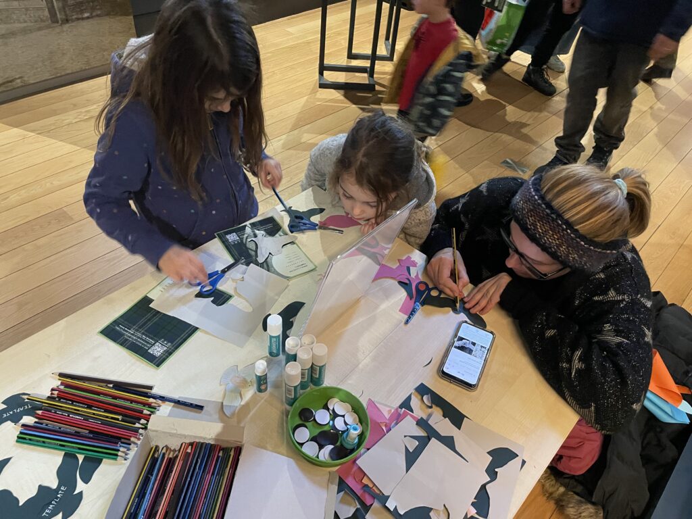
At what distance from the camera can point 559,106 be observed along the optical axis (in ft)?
10.8

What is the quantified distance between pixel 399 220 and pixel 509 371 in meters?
0.40

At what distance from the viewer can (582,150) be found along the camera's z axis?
2.62m

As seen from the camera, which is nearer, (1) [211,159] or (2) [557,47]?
(1) [211,159]

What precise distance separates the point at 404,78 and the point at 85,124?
1.75 metres

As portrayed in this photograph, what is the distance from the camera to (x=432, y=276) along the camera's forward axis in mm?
1174

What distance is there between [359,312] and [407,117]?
1.22 meters

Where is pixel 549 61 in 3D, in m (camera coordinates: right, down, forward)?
(1.57, -1.53, 3.64)

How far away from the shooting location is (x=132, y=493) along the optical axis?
2.32 ft

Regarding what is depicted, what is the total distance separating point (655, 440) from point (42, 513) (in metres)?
1.58

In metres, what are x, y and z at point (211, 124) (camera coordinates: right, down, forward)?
(-0.31, -0.31, 1.09)

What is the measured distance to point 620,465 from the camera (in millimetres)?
1343

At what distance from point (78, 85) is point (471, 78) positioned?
266 centimetres

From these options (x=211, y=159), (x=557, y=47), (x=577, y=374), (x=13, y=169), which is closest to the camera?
(x=577, y=374)

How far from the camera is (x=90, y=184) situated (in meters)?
1.04

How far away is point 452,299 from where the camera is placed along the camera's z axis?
1135 mm

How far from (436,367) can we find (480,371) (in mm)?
93

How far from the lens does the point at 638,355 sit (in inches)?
39.9

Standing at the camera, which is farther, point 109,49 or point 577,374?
point 109,49

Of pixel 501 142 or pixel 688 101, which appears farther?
pixel 688 101

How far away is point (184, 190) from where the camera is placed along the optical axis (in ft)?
3.75

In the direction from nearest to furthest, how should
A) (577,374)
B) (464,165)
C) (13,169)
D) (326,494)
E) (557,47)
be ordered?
(326,494) < (577,374) < (13,169) < (464,165) < (557,47)

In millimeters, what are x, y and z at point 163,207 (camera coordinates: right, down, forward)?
(-459, -130, 1188)
